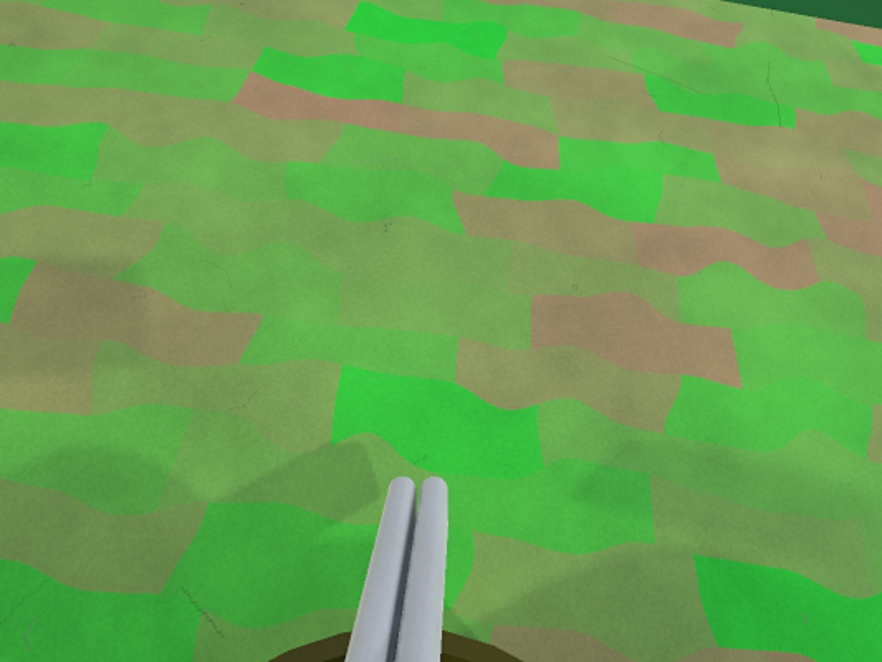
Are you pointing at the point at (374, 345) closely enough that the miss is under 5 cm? yes
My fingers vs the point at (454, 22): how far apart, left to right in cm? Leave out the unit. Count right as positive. 0.3
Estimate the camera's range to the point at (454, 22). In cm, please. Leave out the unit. 22.7
